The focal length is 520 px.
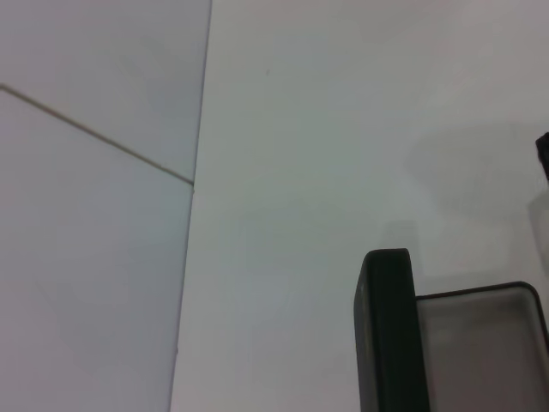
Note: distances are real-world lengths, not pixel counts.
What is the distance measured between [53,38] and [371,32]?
0.711ft

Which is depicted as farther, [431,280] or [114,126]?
[114,126]

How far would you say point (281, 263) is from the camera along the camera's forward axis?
0.35 metres

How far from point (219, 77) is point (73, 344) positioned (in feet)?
0.86

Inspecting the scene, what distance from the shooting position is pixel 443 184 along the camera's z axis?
297 mm

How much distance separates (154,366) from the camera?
0.36 metres

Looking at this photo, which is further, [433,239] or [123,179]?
[123,179]

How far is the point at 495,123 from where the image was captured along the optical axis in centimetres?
29.1

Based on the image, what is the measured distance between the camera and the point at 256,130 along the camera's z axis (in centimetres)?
41.6

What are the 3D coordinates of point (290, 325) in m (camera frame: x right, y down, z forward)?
(0.014, 0.075, 0.332)

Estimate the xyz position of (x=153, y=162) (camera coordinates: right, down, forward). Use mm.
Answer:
(-88, -35, 397)

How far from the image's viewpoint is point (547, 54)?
0.28 m

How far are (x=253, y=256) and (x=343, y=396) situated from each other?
11.9 centimetres

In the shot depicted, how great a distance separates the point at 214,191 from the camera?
0.42 metres

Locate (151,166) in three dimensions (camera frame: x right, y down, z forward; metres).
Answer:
(-0.088, -0.032, 0.395)

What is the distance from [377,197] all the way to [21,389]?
0.759ft

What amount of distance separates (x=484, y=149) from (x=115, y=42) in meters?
0.27

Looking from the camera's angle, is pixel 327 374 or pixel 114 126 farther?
pixel 114 126

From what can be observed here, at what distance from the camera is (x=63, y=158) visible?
0.34 m

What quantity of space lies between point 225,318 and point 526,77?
242 mm

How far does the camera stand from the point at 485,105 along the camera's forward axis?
0.30 meters
